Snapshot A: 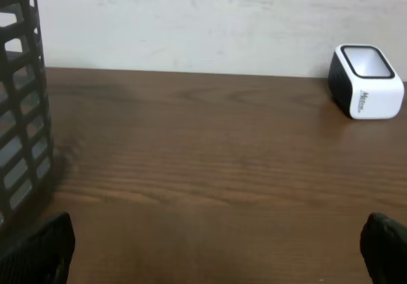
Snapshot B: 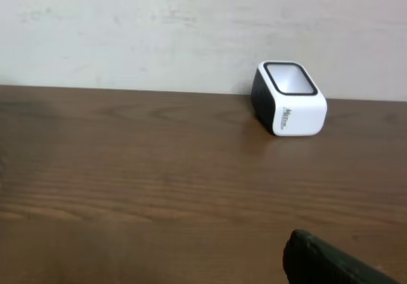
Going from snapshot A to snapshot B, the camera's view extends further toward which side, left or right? right
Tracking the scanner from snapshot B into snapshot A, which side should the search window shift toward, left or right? right
